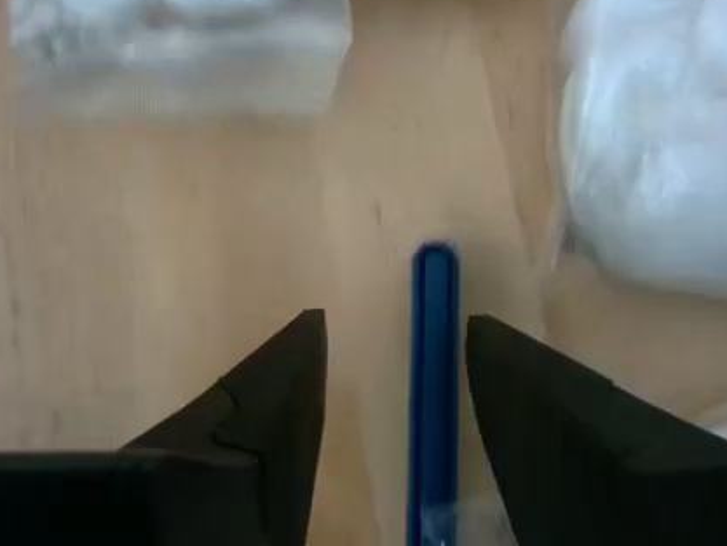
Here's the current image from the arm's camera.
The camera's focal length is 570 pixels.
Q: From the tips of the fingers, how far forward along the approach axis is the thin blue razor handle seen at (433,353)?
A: 1.1 cm
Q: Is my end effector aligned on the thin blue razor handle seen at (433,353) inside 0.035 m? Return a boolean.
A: true
